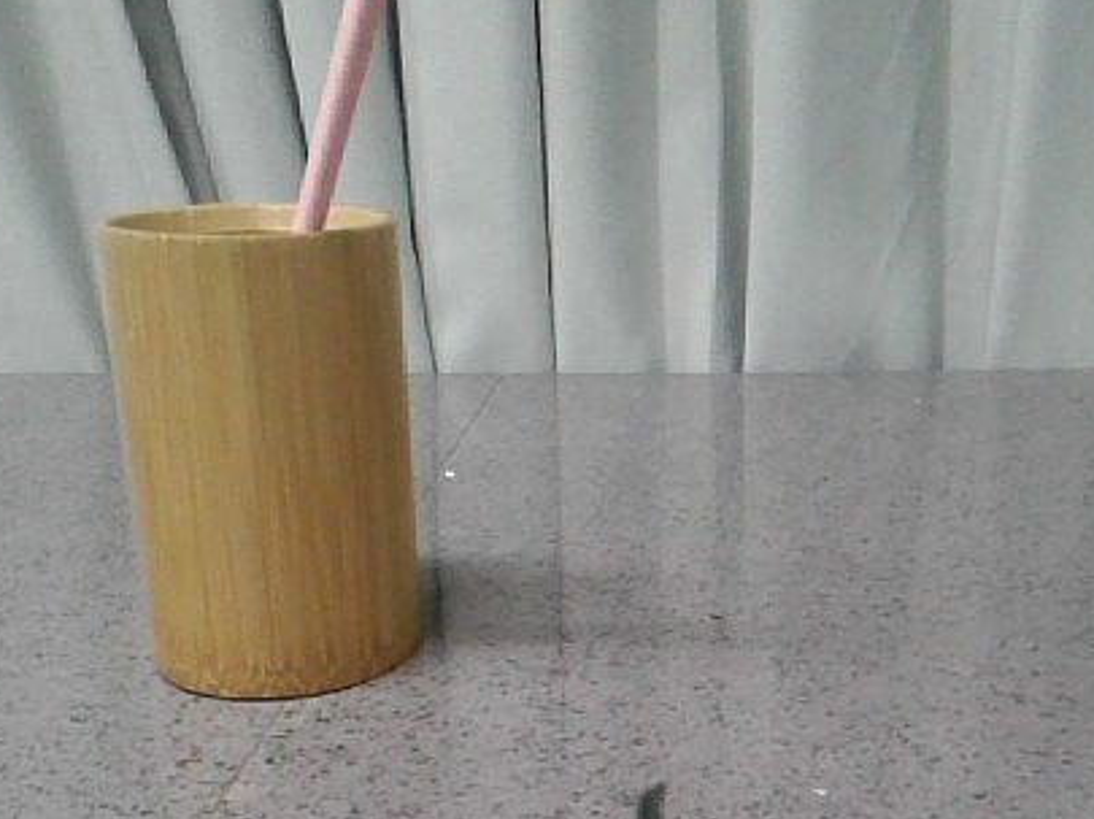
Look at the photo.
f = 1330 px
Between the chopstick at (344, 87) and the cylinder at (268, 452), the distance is 94 mm.
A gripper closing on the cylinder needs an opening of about 78 mm.
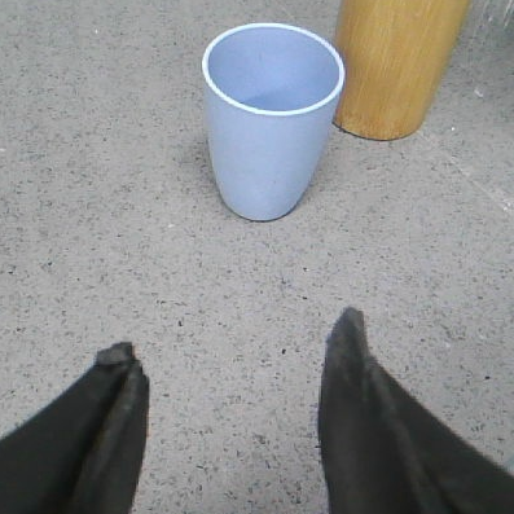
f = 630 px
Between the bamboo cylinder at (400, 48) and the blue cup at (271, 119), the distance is 133 mm.
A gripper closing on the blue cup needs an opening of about 70 mm.
